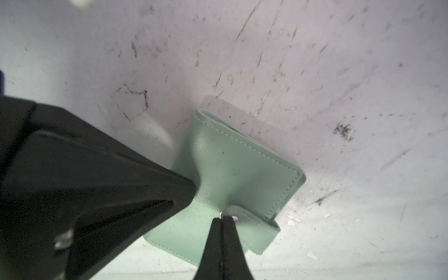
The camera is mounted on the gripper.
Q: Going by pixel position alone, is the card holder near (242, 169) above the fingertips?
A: Yes
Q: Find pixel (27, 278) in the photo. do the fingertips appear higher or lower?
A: Higher
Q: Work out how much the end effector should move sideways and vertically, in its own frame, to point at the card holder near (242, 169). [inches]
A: Right 0.5 inches, up 1.1 inches
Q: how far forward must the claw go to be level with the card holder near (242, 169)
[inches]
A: 0.6 inches
